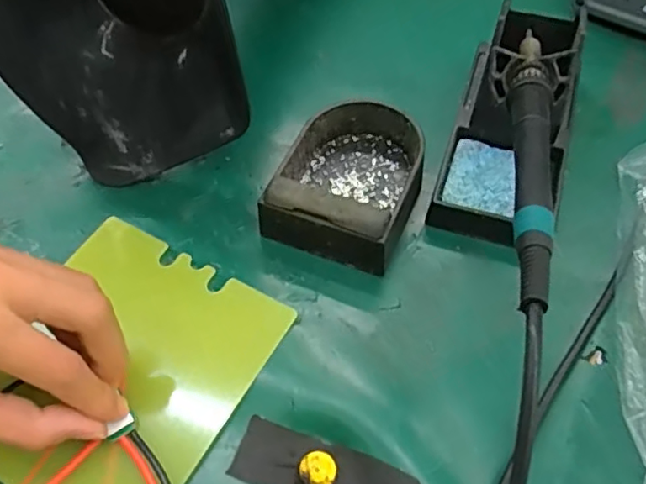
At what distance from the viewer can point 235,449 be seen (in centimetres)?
28.8

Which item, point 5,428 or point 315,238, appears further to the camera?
point 315,238

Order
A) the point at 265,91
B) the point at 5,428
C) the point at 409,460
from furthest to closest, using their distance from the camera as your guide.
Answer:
the point at 265,91
the point at 409,460
the point at 5,428

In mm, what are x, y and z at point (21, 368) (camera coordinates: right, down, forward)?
(-121, 51, 246)

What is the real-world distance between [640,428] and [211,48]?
0.966 feet

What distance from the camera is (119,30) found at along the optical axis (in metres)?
0.354

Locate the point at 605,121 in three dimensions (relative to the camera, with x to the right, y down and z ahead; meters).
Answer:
(0.186, -0.080, 0.405)

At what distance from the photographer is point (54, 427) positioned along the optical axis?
0.265 metres

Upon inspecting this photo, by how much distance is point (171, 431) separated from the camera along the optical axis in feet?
1.060

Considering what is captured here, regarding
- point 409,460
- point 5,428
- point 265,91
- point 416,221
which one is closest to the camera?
point 5,428

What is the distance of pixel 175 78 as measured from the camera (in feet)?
1.208

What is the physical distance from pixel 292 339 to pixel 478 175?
14.6 centimetres

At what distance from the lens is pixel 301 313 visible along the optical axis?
325mm

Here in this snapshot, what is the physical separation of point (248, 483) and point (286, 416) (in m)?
0.035

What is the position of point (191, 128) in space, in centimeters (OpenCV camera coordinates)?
(-8.0, -6.8, 37.1)

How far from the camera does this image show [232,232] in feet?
1.191

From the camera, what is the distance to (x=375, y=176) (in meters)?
0.373

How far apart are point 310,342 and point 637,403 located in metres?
0.155

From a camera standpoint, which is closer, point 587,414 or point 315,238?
point 587,414

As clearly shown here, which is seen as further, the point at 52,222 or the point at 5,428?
the point at 52,222

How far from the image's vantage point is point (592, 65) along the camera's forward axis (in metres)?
0.435

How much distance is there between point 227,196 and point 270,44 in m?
0.188

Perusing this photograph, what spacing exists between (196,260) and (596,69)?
308mm
